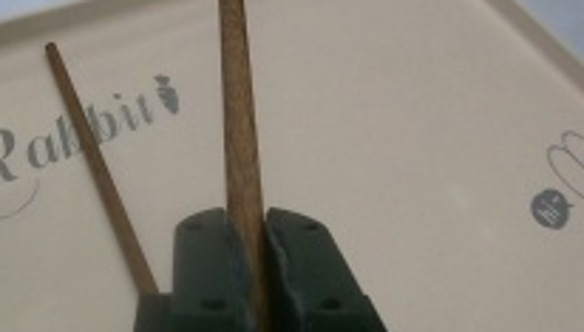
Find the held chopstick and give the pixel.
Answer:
(236, 97)

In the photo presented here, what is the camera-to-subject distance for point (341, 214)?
0.250 meters

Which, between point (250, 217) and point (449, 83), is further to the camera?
point (449, 83)

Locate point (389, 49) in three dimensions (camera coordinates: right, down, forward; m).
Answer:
(0.048, -0.059, 0.335)

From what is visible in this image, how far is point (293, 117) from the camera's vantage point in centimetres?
27.1

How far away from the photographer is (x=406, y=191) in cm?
27.6

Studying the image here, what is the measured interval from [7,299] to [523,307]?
20.5cm

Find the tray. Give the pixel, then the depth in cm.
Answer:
(381, 66), 32.3 cm

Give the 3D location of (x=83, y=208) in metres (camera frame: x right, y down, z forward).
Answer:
(-0.069, 0.014, 0.197)

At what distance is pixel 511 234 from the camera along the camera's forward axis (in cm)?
29.2

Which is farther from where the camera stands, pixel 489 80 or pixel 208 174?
pixel 489 80

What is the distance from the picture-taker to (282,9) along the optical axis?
31.1 cm

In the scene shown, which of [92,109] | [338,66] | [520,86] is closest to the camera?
[92,109]

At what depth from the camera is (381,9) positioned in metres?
0.353

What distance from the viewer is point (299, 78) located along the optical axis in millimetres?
288

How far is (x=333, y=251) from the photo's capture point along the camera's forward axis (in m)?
0.096

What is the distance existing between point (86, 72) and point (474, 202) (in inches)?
7.05

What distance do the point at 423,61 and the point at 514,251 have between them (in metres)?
0.112

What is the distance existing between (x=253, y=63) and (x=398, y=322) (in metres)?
0.126
